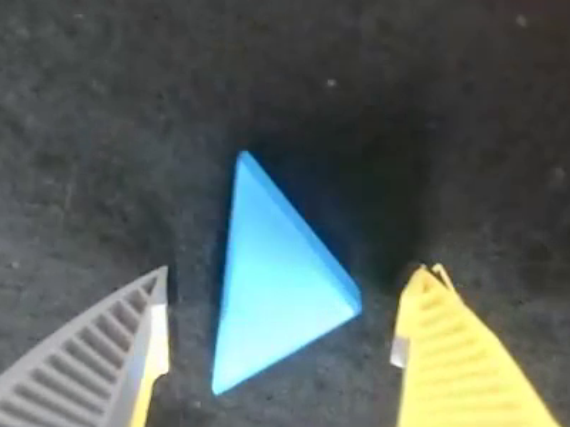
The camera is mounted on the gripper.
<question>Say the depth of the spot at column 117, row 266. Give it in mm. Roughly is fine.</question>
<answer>116 mm.</answer>
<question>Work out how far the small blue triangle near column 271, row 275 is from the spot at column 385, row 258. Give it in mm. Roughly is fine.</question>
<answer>21 mm.</answer>
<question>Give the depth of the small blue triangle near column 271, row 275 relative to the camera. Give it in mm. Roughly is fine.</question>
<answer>113 mm.</answer>
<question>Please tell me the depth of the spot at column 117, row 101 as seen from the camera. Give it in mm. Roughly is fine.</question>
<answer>102 mm.</answer>
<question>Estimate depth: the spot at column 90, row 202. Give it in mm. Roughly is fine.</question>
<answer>110 mm.</answer>
